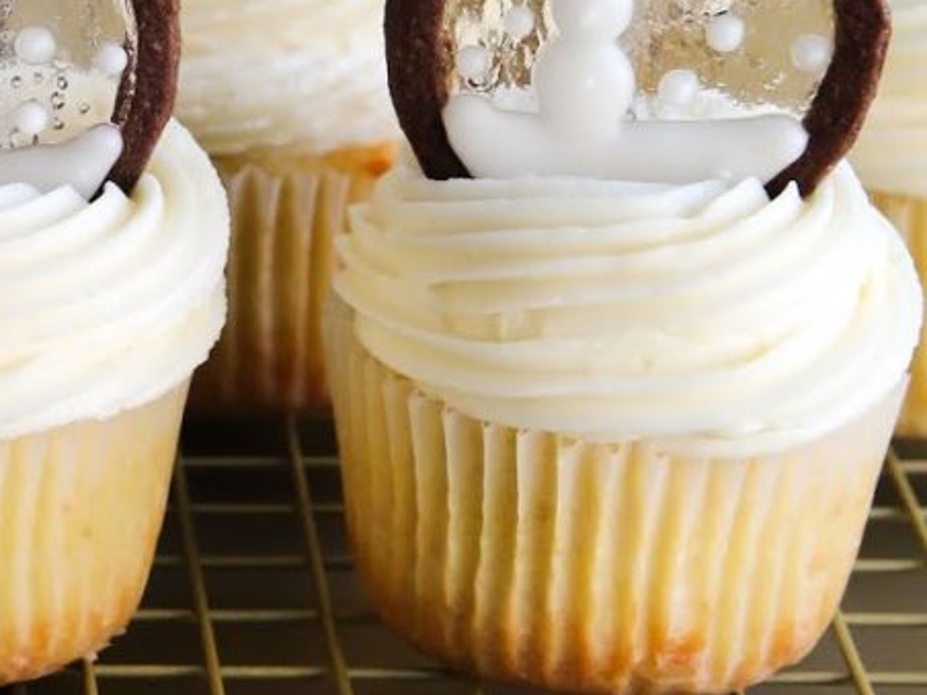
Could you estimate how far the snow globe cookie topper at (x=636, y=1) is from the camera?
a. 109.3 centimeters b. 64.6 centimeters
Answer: b.
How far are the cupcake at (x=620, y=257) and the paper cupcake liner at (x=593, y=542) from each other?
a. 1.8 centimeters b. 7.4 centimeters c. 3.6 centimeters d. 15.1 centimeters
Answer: c.
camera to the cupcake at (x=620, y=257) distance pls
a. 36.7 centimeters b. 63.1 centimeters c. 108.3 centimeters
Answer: b.
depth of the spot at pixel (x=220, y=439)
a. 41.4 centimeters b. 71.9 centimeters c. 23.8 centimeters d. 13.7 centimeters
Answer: b.
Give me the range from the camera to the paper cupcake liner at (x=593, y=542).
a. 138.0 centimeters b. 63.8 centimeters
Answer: b.
